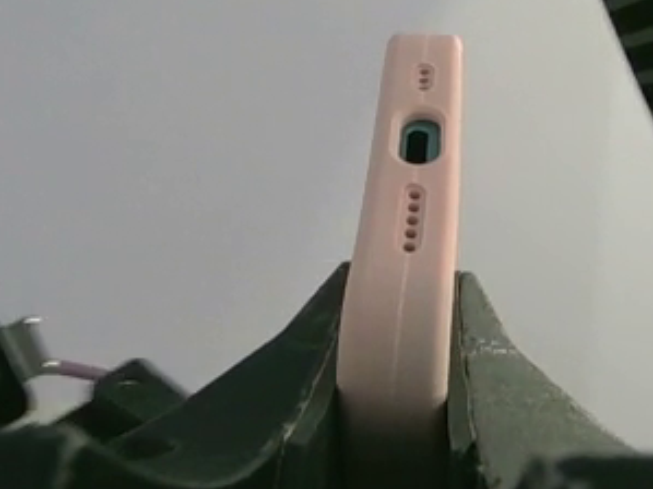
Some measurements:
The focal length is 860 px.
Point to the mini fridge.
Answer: Not in this picture
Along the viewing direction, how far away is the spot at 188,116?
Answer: Approximately 864 millimeters
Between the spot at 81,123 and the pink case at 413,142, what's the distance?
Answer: Approximately 771 millimeters
